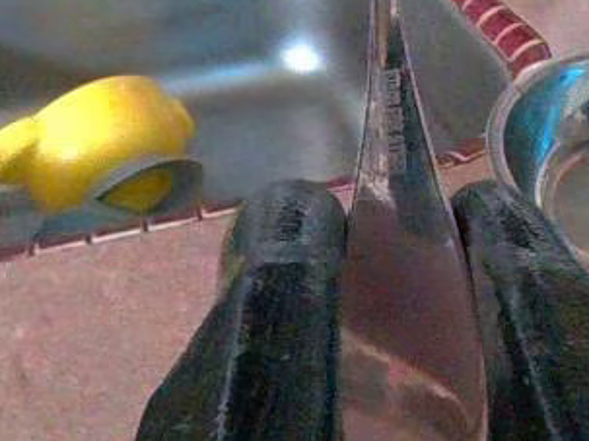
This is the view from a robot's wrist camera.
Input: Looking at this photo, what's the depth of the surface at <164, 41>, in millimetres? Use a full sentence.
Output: The surface at <164, 41> is at a depth of 578 millimetres.
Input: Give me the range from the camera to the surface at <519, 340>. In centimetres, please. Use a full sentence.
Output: The range from the camera to the surface at <519, 340> is 7.0 centimetres.
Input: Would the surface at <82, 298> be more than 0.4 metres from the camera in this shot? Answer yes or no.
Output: no
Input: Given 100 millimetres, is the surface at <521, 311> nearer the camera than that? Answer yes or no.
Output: yes
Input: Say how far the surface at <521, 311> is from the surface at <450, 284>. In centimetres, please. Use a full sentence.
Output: The distance separating the surface at <521, 311> and the surface at <450, 284> is roughly 1.9 centimetres.
